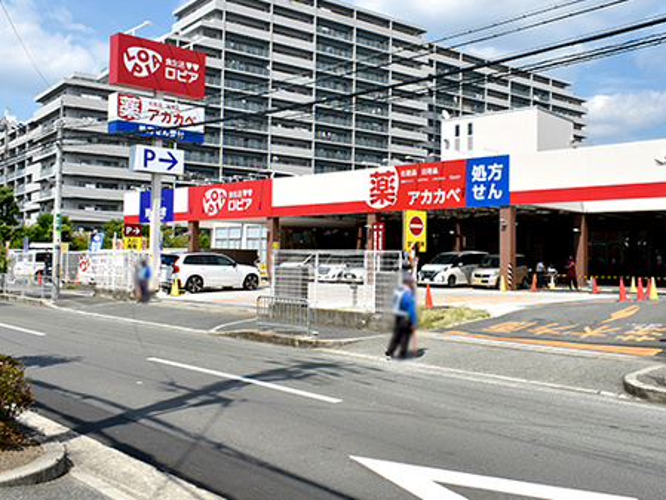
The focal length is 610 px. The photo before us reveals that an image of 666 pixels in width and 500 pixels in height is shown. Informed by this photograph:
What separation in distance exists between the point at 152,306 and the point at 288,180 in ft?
59.0

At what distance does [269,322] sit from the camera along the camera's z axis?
57.0ft

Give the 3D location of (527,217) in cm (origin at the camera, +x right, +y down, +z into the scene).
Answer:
(1246, -209, 3834)

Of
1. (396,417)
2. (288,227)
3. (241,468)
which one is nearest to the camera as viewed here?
(241,468)

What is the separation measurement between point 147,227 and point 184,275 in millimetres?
18555

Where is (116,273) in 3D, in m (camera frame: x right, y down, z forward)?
(-9.02, 0.99, 26.14)

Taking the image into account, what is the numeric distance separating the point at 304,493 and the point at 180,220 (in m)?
44.4

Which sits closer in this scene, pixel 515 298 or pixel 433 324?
pixel 433 324

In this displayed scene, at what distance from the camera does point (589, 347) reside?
1323 cm

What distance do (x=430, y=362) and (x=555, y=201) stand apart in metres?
19.3

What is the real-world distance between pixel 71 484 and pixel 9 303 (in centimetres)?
2605

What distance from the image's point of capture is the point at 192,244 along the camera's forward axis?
46.5 m

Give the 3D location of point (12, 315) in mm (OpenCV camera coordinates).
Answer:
(-11140, 2278, 22050)

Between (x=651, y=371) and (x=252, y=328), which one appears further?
(x=252, y=328)

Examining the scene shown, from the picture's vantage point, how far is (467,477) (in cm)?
571

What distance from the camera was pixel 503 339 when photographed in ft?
48.4

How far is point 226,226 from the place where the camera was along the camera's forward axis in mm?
61413

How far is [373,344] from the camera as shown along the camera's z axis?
1461 centimetres

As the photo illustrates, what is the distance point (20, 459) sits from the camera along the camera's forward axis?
5.96m

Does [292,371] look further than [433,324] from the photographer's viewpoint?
No

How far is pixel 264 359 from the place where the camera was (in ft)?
42.3

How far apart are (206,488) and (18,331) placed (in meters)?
13.5

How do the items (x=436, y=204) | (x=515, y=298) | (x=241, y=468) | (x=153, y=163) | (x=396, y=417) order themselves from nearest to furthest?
(x=153, y=163) → (x=241, y=468) → (x=396, y=417) → (x=515, y=298) → (x=436, y=204)
